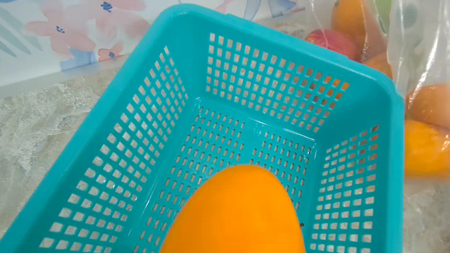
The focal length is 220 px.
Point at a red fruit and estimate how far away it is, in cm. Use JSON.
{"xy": [331, 42], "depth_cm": 27.7}
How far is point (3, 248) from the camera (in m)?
0.138
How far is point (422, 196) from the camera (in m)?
0.299
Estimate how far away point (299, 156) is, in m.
0.298
